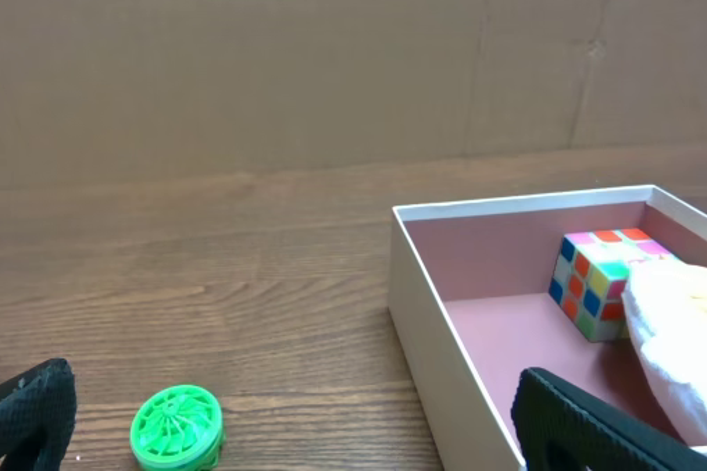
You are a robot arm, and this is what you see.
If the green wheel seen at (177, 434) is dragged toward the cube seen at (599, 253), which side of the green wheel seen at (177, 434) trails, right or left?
left

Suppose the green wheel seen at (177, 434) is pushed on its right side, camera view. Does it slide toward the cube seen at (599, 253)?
no

